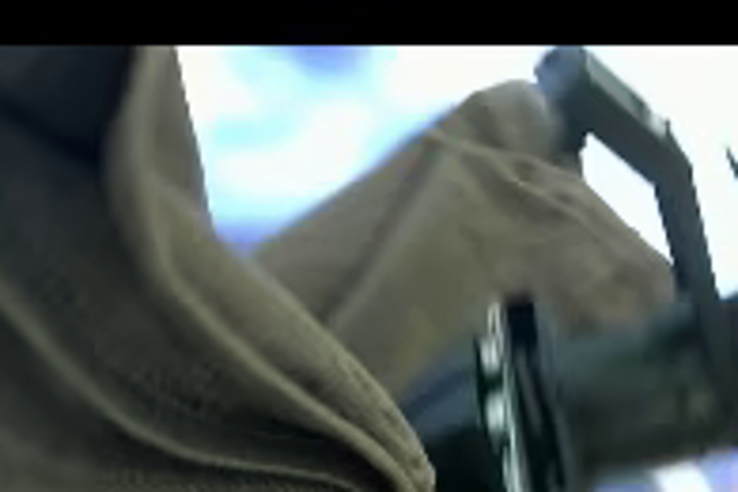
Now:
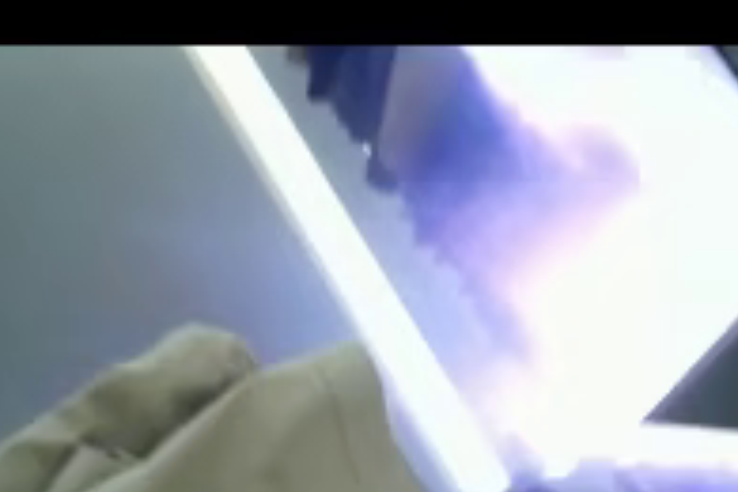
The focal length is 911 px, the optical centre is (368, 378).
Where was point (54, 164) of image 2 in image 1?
out of view
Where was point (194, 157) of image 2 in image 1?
out of view
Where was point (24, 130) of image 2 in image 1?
out of view
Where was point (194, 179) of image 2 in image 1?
out of view
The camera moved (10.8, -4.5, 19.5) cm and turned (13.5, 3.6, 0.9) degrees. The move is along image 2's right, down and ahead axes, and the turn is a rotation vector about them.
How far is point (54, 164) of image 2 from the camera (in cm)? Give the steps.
Match in image 1: out of view, so can't triangulate
Depth ≈ 39.5 cm
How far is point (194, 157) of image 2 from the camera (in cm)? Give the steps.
Match in image 1: out of view, so can't triangulate
Depth ≈ 43.1 cm
